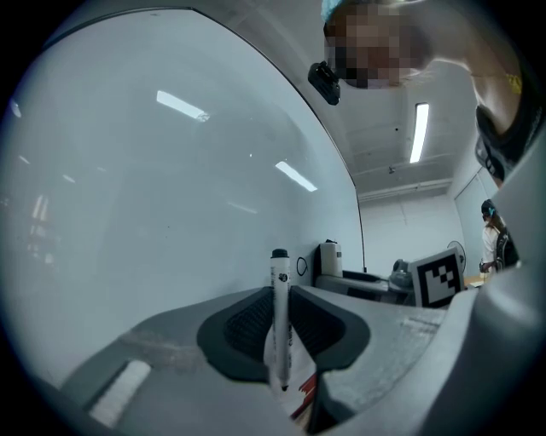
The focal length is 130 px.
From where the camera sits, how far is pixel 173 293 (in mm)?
68

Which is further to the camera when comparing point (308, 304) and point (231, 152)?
point (231, 152)

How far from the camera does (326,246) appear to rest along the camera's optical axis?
7.22 inches

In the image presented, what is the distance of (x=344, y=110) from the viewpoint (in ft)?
5.304

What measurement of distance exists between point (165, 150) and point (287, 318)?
0.552 feet

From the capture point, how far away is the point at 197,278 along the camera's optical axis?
8.3 centimetres

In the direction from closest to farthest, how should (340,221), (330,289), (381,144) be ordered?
(330,289), (340,221), (381,144)

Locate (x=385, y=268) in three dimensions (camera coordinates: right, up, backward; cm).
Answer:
(241.2, -110.5, -220.2)

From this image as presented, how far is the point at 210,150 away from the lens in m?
0.102

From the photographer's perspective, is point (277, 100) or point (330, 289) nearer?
point (330, 289)

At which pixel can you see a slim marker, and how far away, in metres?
(279, 320), 0.093 metres

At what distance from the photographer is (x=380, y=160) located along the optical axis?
220.8 cm

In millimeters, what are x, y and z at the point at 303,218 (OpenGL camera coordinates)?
(46, 0, -204)

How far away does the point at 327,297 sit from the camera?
0.243 ft

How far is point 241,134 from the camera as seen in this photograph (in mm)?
131

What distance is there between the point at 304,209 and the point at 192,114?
196 millimetres

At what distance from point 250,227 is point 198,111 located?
130mm

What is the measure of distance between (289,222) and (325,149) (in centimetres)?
35.9
